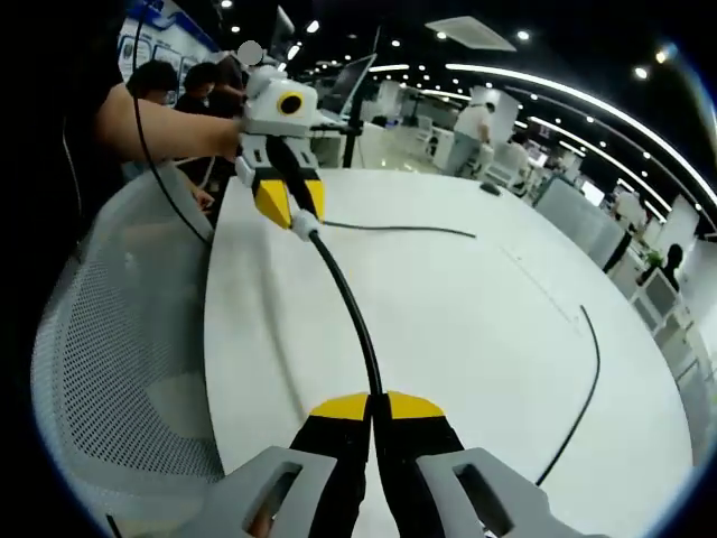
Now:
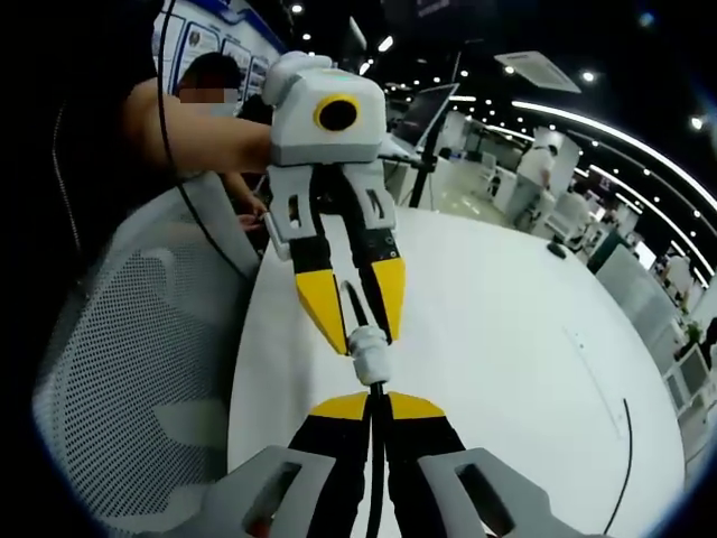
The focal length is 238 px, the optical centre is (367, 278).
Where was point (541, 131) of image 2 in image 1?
[478, 90]
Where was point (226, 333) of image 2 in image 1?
[196, 284]
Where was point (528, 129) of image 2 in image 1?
[464, 89]
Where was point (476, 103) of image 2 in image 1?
[410, 70]
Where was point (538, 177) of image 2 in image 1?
[475, 132]
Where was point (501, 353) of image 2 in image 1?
[435, 266]
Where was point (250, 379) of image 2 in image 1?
[220, 311]
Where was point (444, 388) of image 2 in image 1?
[384, 294]
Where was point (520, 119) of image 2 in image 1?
[455, 80]
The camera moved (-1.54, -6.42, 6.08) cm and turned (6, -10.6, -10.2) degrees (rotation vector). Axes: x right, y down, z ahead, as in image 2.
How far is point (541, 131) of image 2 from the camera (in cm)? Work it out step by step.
Same point in image 1: (478, 90)
Lens distortion: too large to triangulate
Depth ≈ 365.8 cm
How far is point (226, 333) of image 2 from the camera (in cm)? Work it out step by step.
Same point in image 1: (196, 284)
Lens distortion: too large to triangulate
Depth ≈ 24.1 cm
